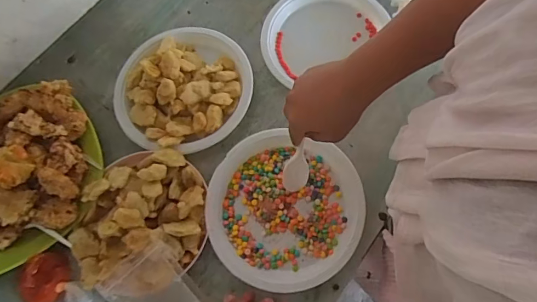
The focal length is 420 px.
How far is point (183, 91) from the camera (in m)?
0.605
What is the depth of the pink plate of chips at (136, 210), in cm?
54.2
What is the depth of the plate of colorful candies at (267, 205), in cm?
55.6
